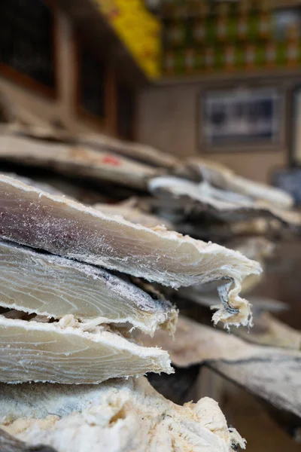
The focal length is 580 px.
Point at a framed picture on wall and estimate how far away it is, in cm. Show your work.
Pixel: (241, 119)
Opposite edges: (199, 123), (284, 115)
Size in the image = √((284 - 199)² + (123 - 115)²) = 85 px
Actual size ≈ 59.0 cm
Distance from the camera = focal length × actual size / size in the image = 580 × 59.0 / 85 = 402.6 cm
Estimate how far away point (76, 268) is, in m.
1.846
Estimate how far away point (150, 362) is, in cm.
182.4
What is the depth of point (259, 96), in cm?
398.9
